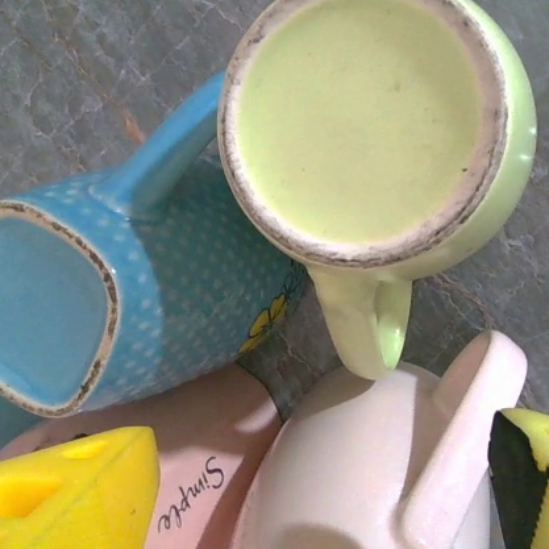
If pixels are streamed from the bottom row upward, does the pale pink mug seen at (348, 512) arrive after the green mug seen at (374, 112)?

No.

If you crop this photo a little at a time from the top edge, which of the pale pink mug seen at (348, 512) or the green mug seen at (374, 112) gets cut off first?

The green mug.

